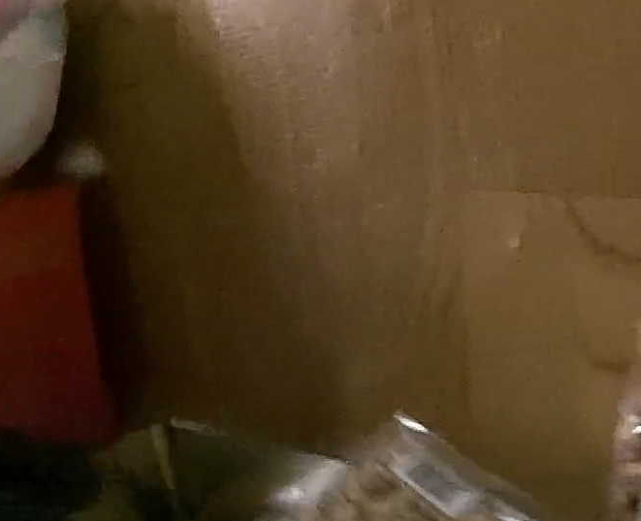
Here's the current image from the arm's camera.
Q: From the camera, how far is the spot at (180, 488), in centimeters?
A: 34.2cm
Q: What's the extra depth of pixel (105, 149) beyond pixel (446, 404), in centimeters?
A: 9.0cm
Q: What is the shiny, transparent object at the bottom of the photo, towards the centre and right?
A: A clear packet with contents
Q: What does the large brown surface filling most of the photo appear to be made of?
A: Cardboard or wood
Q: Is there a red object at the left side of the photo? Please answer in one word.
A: Yes
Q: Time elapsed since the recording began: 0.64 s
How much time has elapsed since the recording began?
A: 0.64 s
